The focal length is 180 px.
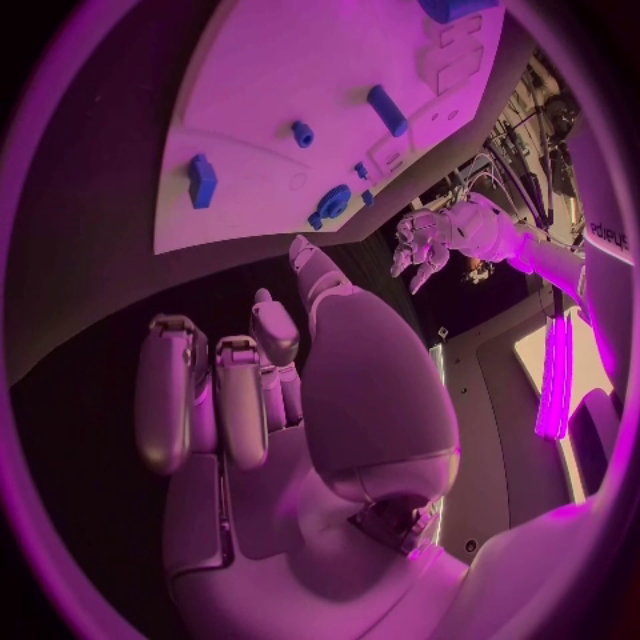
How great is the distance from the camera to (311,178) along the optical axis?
0.630ft

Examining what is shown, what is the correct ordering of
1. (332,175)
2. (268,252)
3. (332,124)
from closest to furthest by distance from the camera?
(332,124) → (332,175) → (268,252)

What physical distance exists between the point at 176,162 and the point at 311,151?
11.6 cm

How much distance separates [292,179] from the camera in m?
0.176

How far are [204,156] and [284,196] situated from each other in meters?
0.117

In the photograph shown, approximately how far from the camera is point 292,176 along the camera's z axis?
171mm

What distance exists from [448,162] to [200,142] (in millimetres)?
620

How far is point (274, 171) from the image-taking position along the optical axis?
0.484ft

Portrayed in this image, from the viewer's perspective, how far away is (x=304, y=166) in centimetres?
16.5

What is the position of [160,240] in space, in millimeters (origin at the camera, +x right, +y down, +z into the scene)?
(-142, -58, 122)

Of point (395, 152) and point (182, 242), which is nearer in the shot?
point (182, 242)

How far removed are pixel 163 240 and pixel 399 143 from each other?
11.95 inches

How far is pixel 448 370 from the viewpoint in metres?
1.866

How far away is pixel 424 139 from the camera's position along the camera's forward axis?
8.07 inches

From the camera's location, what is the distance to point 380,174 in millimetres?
270

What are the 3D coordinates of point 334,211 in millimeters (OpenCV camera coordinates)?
(30, -137, 264)

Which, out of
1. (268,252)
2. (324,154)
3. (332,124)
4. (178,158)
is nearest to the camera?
(178,158)

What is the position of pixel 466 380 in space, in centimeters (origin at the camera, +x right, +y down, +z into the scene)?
(171.4, 55.9, 156.9)

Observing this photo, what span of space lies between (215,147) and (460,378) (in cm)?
243.9

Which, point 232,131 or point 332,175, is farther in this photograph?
point 332,175

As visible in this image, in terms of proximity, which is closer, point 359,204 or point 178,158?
point 178,158

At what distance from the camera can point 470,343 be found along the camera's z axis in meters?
1.897

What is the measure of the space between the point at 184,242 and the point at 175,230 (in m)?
0.023
